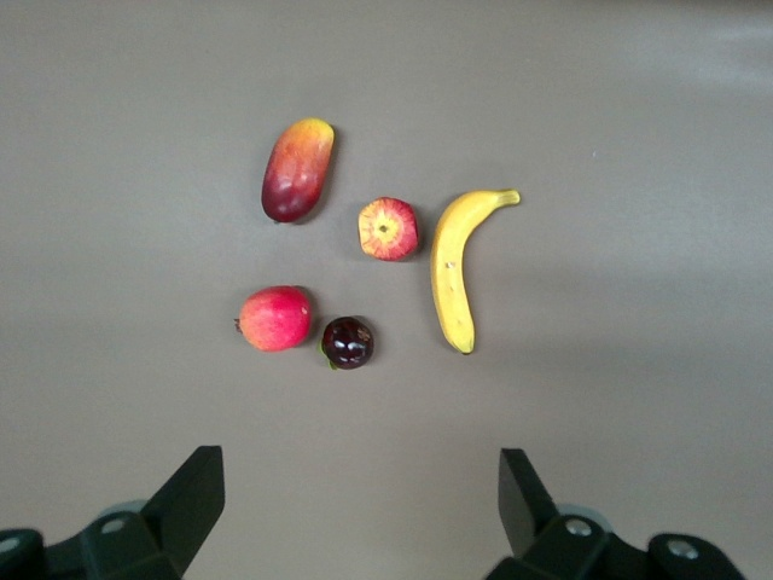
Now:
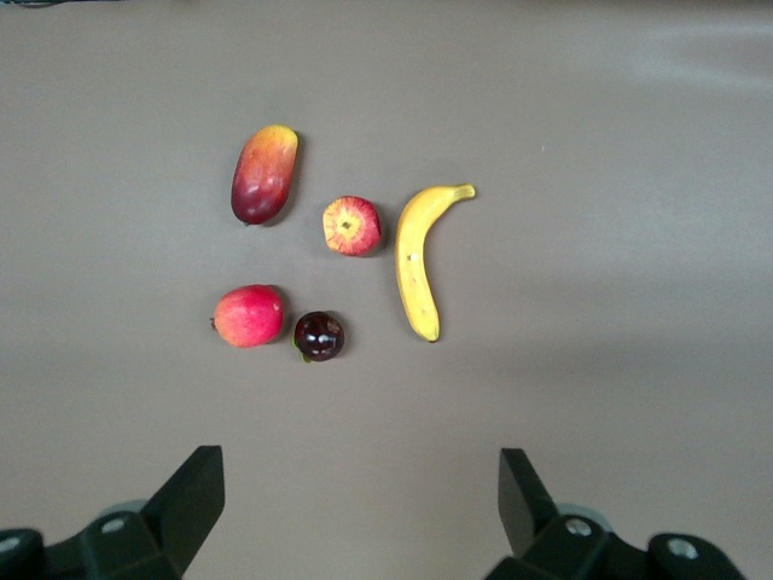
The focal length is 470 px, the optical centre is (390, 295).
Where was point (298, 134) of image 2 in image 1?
[335, 129]
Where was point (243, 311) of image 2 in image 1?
[270, 314]
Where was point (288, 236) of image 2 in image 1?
[318, 235]
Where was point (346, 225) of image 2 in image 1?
[383, 228]
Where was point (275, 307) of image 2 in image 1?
[304, 311]
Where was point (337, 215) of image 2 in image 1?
[374, 218]
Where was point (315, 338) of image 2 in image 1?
[345, 346]
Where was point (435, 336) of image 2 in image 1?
[469, 348]
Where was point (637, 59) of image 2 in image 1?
[701, 62]
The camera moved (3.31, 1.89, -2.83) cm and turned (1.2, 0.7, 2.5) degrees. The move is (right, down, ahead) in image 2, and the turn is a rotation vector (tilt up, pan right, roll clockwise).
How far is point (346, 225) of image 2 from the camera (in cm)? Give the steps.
Same point in image 1: (383, 228)
Lens distortion: small
With the camera's turn undone = (383, 228) rotated by (-1.2, -0.7, -2.5) degrees = (375, 238)
Disparity in x = 375 - 346 = 29 px
Pixels from centre = 375 - 390 = -15 px
Depth = (focal length × move right - pixels from centre × move ahead) / disparity = (470 × 3.31 - (-15) × (-2.83)) / 29 = (1555.7 - 42.45) / 29 = 1513.25 / 29 = 52.2 cm
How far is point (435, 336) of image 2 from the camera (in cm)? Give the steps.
Same point in image 1: (469, 348)
Lens distortion: small
With the camera's turn undone = (469, 348) rotated by (-1.2, -0.7, -2.5) degrees = (466, 354)
Disparity in x = 466 - 435 = 31 px
Pixels from centre = 466 - 390 = 76 px
Depth = (focal length × move right - pixels from centre × move ahead) / disparity = (470 × 3.31 - 76 × (-2.83)) / 31 = (1555.7 - (-215.08)) / 31 = 1770.78 / 31 = 57.1 cm
